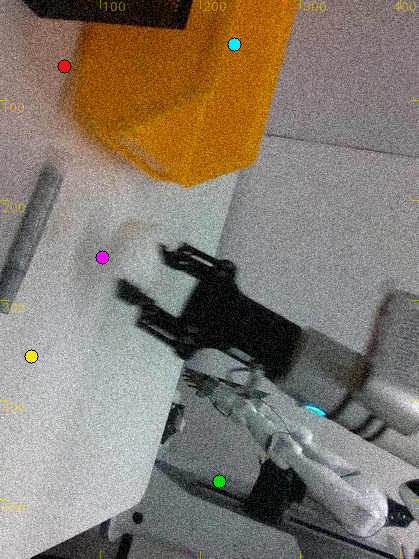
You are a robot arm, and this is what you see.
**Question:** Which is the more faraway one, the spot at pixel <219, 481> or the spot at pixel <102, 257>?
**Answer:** The spot at pixel <219, 481>

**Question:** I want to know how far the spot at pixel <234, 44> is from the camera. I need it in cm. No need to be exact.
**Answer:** 51 centimeters

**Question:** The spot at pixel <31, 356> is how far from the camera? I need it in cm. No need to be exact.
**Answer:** 45 centimeters

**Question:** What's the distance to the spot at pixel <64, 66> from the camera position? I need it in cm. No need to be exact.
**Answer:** 40 centimeters

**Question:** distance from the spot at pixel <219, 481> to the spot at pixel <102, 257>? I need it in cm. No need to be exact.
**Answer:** 170 centimeters

